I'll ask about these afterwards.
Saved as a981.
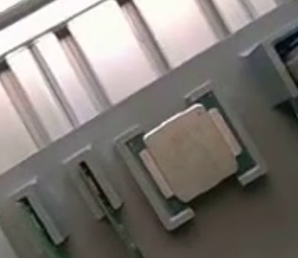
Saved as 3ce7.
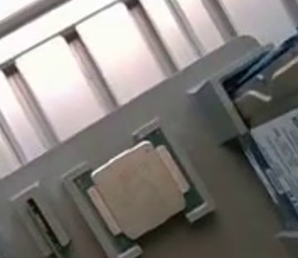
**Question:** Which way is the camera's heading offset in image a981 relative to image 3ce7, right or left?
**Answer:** left

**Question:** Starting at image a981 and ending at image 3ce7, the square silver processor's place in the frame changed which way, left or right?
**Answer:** left

